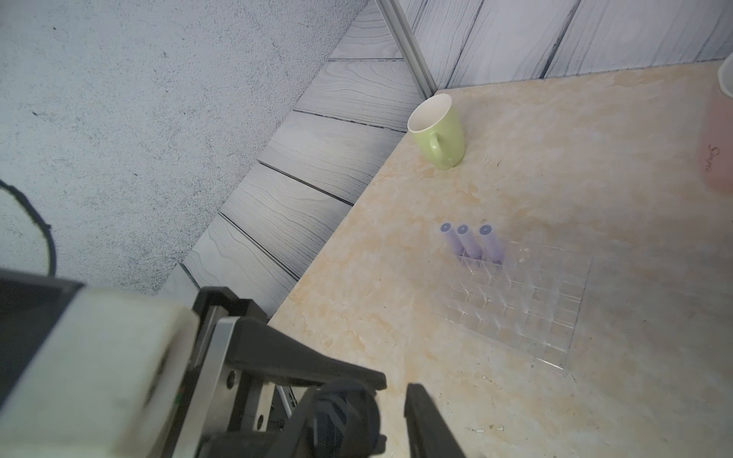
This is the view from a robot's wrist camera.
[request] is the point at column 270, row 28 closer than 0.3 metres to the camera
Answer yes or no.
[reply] no
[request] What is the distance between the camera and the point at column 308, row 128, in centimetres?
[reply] 56.6 centimetres
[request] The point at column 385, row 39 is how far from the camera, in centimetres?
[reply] 57.9 centimetres
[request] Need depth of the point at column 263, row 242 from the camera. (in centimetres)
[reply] 58.7 centimetres
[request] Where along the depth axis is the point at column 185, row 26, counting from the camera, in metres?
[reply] 0.407 metres
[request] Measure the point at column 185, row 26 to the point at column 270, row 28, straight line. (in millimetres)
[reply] 137 millimetres
